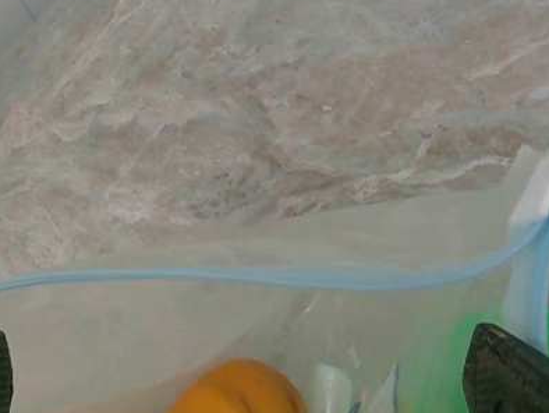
What's the distance from my viewpoint to point 417,209?
1. 32 in 2. 8 in 3. 4 in 4. 16 in
4
distance from camera to point 368,289?
1. 32 in 2. 67 in 3. 15 in 4. 143 in
3
Of point 240,385 and point 500,183, which lies nearer to the camera?
1. point 240,385 2. point 500,183
1
Point 442,303 — depth?
1. 48 in 2. 32 in 3. 22 in 4. 14 in
4
how far is point 417,209 from point 328,276 in real life
1. 3 in 2. 2 in
1
How far away from the viewer does point 418,271 sit?
1. 25 in 2. 15 in
2
